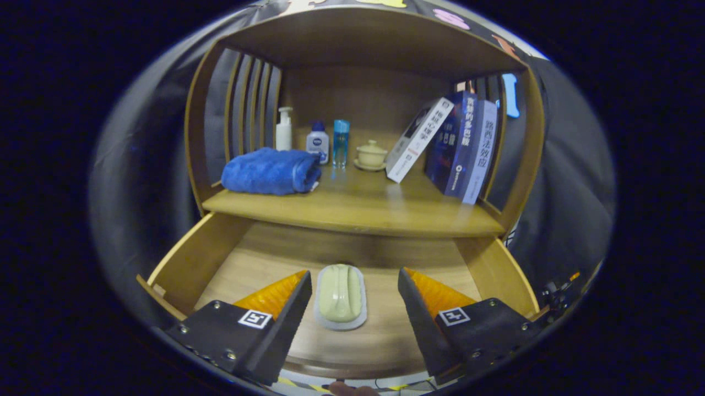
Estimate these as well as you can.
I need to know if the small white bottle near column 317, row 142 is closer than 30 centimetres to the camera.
Nope
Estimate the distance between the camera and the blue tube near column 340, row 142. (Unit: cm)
42.9 centimetres
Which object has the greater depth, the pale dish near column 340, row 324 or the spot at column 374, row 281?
The spot at column 374, row 281
